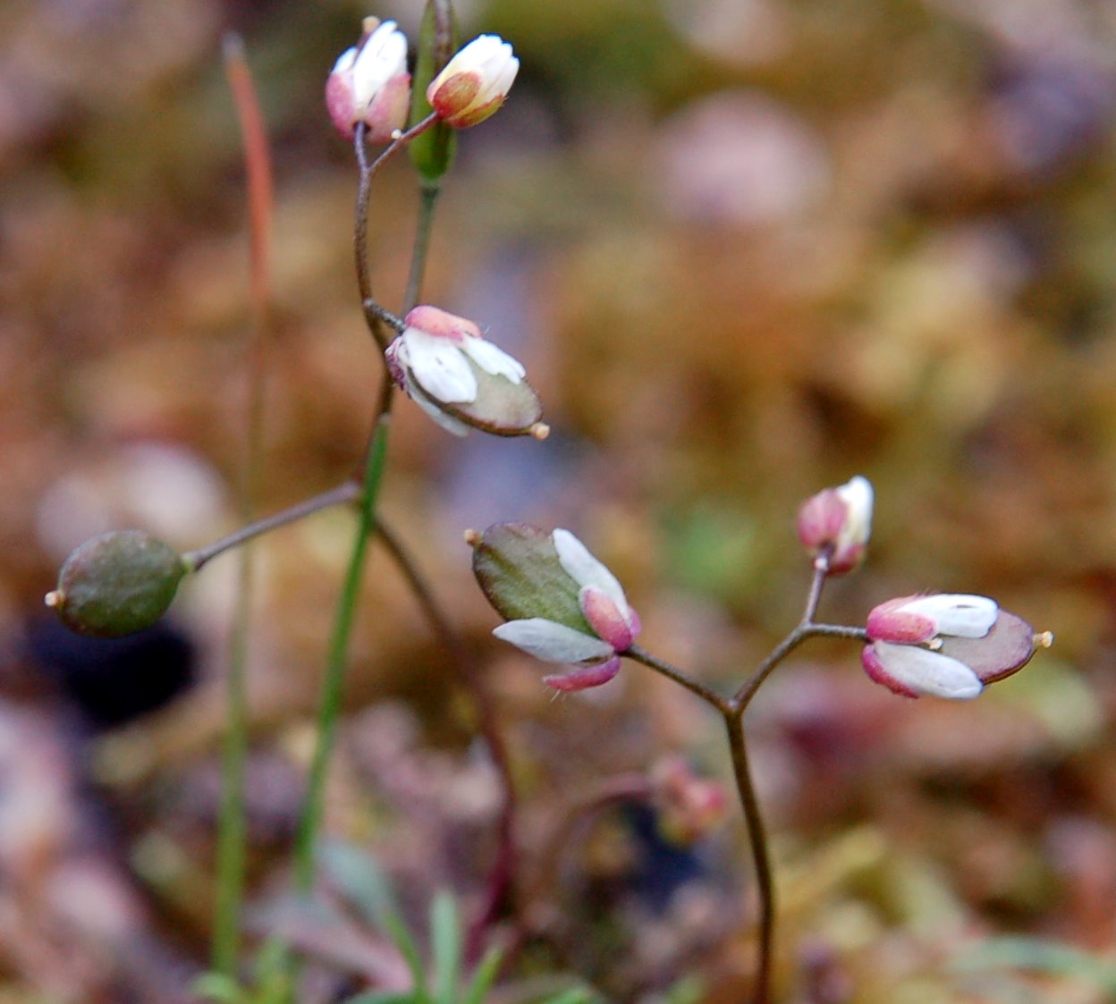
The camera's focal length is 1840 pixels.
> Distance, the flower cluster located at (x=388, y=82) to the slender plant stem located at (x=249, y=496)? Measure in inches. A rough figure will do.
approx 1 in
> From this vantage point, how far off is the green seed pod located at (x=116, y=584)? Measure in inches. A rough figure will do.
Depth: 2 in.
